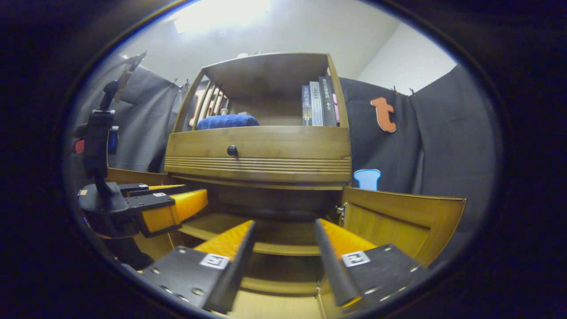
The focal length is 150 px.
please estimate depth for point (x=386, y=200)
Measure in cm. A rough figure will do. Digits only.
14
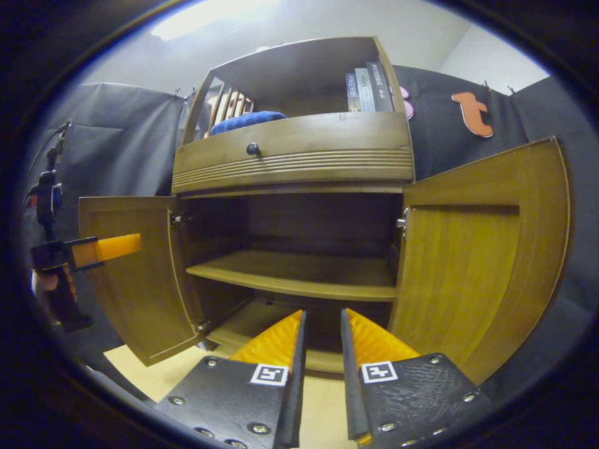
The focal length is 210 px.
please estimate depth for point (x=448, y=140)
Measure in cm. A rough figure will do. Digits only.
54
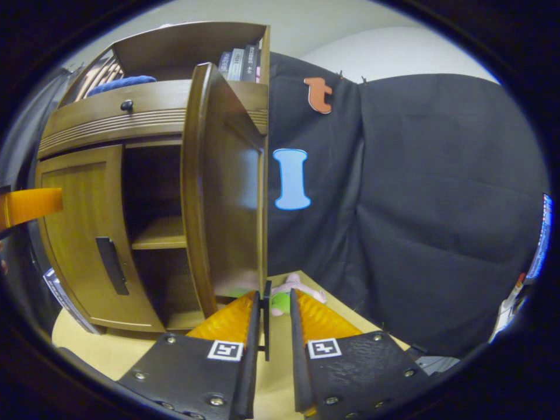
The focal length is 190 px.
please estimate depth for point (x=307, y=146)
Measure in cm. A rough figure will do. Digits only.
83
